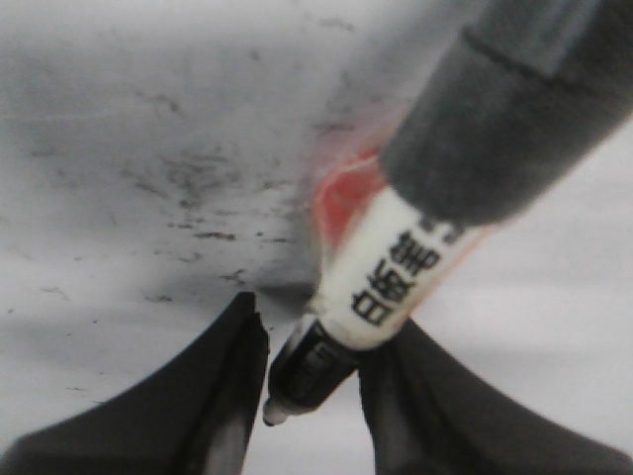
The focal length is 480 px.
Query: Could you estimate how far the spot at (194,382) is from the camera?
[a] 1.5 inches [b] 6.4 inches [c] 3.1 inches
Result: c
Query: For this image, is the camera closer to the spot at (443,36) or not, when compared with the spot at (217,233)?
[a] Yes [b] No
Result: a
Query: Which is the far one, the spot at (118,409) or the spot at (614,442)?
[a] the spot at (118,409) [b] the spot at (614,442)
Result: b
